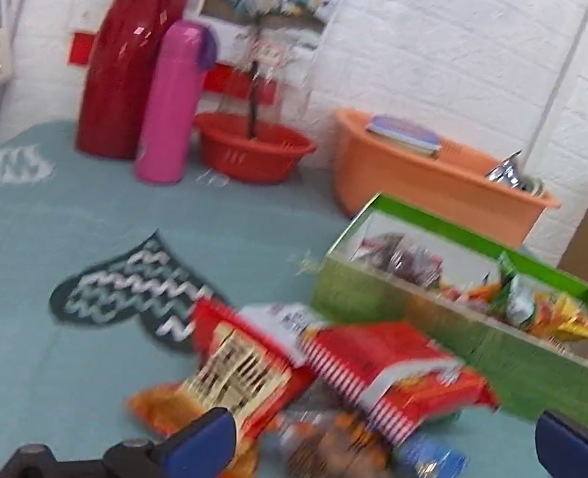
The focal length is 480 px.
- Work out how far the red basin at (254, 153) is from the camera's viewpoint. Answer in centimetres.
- 61.2 cm.
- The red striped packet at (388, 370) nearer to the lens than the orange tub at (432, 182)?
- Yes.
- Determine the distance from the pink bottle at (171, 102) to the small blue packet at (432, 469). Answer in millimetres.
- 467 mm.
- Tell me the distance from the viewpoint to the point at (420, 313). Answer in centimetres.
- 33.2 cm.
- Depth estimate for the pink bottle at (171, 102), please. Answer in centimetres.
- 52.9 cm.
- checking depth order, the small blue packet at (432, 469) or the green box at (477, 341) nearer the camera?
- The small blue packet.
